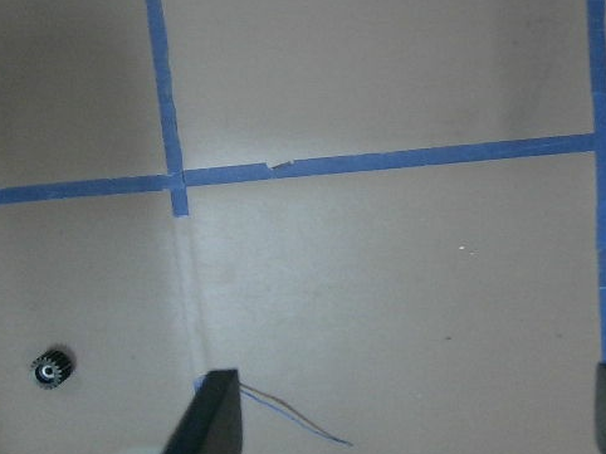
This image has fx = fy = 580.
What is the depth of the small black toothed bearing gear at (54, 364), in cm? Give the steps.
True span ≈ 2.4 cm
Opposite edges: (37, 383), (65, 354)
Span in pixels = √((65 − 37)² + (383 − 354)²) = 40 px
Distance = focal length × true span ÷ span in pixels = 580 × 2.4 ÷ 40 = 34.8 cm
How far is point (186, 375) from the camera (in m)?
0.363
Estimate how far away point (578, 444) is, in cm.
35.3
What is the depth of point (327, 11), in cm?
32.6
